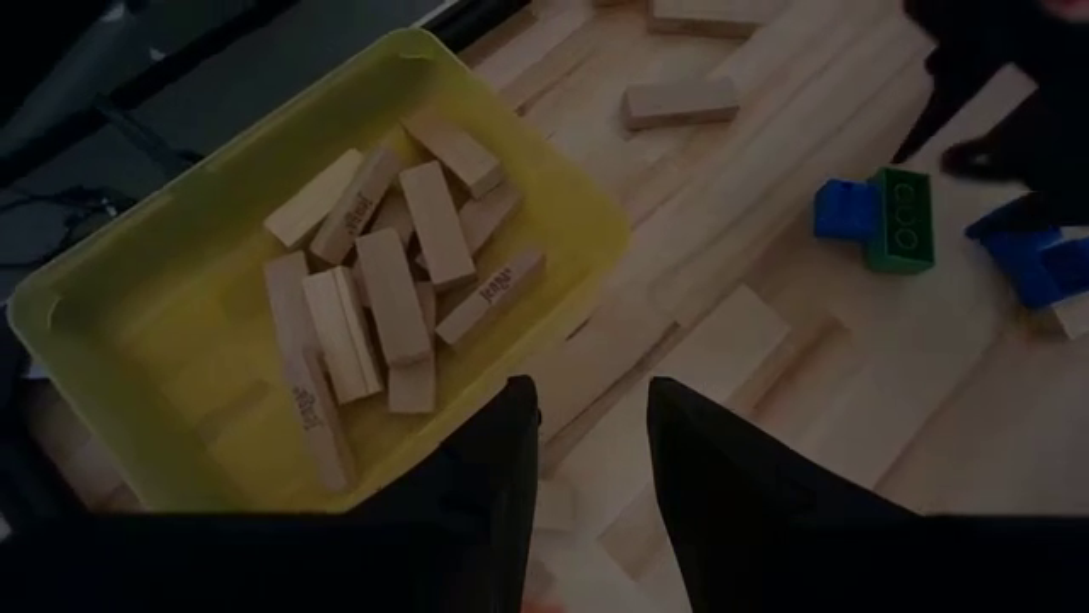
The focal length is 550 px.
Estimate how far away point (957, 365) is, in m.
0.34
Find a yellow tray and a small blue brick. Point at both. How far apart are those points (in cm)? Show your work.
Yellow tray: pixel (142, 320), depth ≈ 31.9 cm
Small blue brick: pixel (848, 201), depth ≈ 34.7 cm
Difference across the image ≈ 43.4 cm
Depth difference = 34.7 − 31.9 = 2.8 cm
Total distance = √(difference across the image² + depth difference²) = √(43.4² + 2.8²) = 43.5 cm
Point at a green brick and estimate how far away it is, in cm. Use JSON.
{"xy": [902, 246], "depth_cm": 33.8}
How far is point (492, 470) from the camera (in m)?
0.07
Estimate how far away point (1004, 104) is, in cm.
40.0
